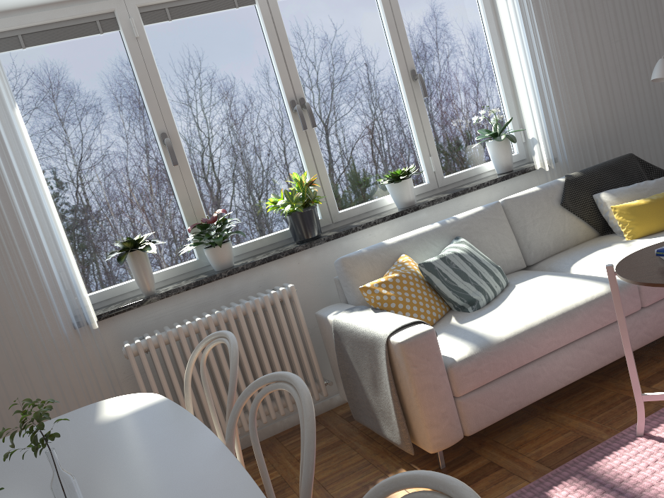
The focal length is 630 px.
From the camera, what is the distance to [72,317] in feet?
9.67

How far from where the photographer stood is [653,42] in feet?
13.9

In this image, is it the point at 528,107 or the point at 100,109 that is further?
the point at 528,107

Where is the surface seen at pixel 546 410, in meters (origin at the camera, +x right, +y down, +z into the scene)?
(0.96, 0.72, 2.77)

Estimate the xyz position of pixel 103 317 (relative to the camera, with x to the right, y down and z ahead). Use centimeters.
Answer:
(-110, 33, 302)

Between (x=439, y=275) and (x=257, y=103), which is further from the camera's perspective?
(x=257, y=103)

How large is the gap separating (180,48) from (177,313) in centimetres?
143

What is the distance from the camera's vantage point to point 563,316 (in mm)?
2675

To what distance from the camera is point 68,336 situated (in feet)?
9.58

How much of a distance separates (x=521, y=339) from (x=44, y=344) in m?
2.13

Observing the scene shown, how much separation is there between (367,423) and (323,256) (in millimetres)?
994

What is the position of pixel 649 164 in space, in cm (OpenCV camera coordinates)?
(197, -53, 388)

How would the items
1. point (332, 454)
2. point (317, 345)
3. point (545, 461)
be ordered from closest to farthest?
1. point (545, 461)
2. point (332, 454)
3. point (317, 345)

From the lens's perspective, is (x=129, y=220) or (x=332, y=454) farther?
(x=129, y=220)

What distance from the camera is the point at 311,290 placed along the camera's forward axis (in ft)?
11.3

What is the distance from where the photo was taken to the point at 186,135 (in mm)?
3436

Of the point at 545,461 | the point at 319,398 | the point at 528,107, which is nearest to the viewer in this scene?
the point at 545,461

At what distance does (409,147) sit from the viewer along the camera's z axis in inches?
155

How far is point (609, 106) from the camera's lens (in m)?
4.10

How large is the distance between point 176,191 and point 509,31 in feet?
7.24

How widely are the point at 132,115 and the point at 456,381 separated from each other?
7.06 ft

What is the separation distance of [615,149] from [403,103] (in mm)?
1472

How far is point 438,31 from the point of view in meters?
4.00
